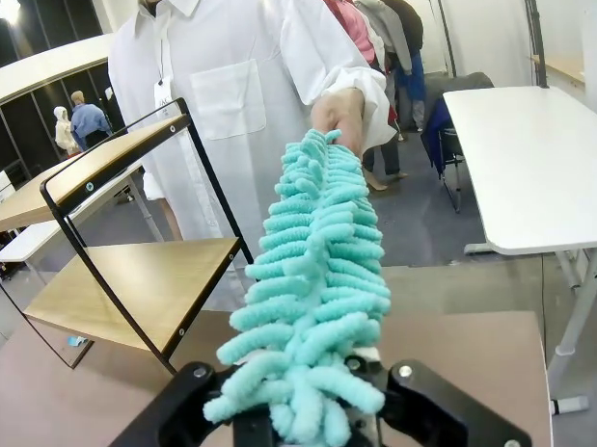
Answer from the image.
Measured from the camera, point (418, 124) is 3.1 meters away.
The camera sees point (299, 111) at a depth of 0.6 meters.
The z-distance from the camera to point (439, 66) is 4.0 meters.
The camera is separated from point (408, 148) by 3.0 meters.
Of point (389, 55) and point (559, 316), the one in front from the camera's view is point (559, 316).
